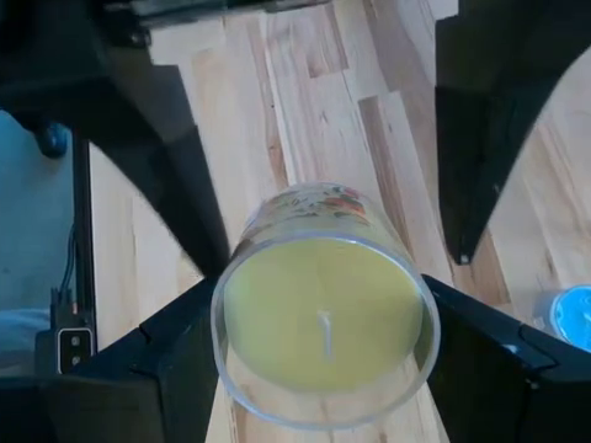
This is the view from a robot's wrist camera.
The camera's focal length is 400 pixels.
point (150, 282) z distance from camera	16.4 in.
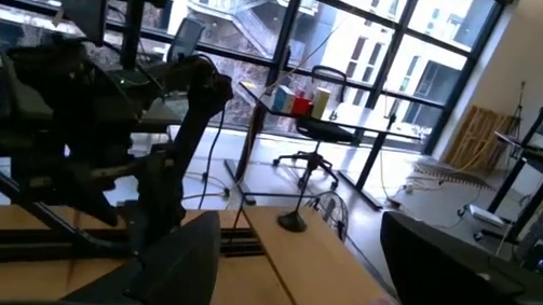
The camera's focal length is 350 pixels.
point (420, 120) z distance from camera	210.7 in.
